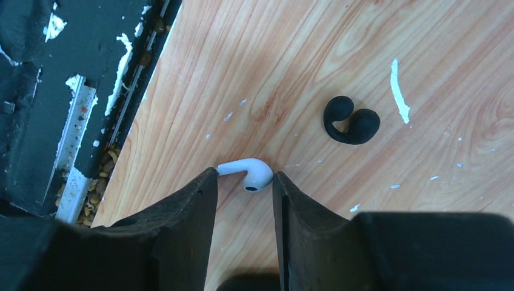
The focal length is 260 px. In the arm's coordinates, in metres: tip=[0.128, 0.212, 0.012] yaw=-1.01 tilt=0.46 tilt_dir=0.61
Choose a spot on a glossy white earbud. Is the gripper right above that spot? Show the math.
Glossy white earbud: pixel (253, 173)
Spot straight below the gripper: (244, 175)
Error right in the image ≈ 0.005 m
Error up in the image ≈ 0.003 m
Image right, in the arm's axes = (cos(yaw), sin(yaw)) = (cos(-1.01), sin(-1.01)) = (0.532, -0.847)
Image up, in the arm's axes = (-sin(yaw), cos(yaw)) = (0.847, 0.532)
Move = error right · image right + error up · image up = 0.005 · (0.532, -0.847) + 0.003 · (0.847, 0.532) = (0.005, -0.003) m
Target = tip + move = (0.128, 0.212) + (0.005, -0.003) = (0.133, 0.209) m
Length of the move = √(0.005² + (-0.003)²) = 0.006 m
Lined up (within 0.02 m)? 0.006 < 0.02, so yes
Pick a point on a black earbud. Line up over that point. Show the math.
Black earbud: pixel (351, 121)
Spot straight below the gripper: (244, 175)
Error right in the image ≈ 0.055 m
Error up in the image ≈ 0.034 m
Image right, in the arm's axes = (cos(yaw), sin(yaw)) = (cos(-1.01), sin(-1.01)) = (0.532, -0.847)
Image up, in the arm's axes = (-sin(yaw), cos(yaw)) = (0.847, 0.532)
Move = error right · image right + error up · image up = 0.055 · (0.532, -0.847) + 0.034 · (0.847, 0.532) = (0.058, -0.028) m
Target = tip + move = (0.128, 0.212) + (0.058, -0.028) = (0.186, 0.184) m
Length of the move = √(0.058² + (-0.028)²) = 0.064 m
Lined up already (within 0.02 m)? 0.064 ≥ 0.02, so no
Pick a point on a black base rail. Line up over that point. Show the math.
Black base rail: pixel (53, 100)
Spot straight below the gripper: (244, 175)
Error right in the image ≈ -0.103 m
Error up in the image ≈ 0.043 m
Image right, in the arm's axes = (cos(yaw), sin(yaw)) = (cos(-1.01), sin(-1.01)) = (0.532, -0.847)
Image up, in the arm's axes = (-sin(yaw), cos(yaw)) = (0.847, 0.532)
Move = error right · image right + error up · image up = -0.103 · (0.532, -0.847) + 0.043 · (0.847, 0.532) = (-0.018, 0.110) m
Target = tip + move = (0.128, 0.212) + (-0.018, 0.110) = (0.110, 0.322) m
Length of the move = √((-0.018)² + 0.110²) = 0.111 m
Lined up already (within 0.02 m)? 0.111 ≥ 0.02, so no
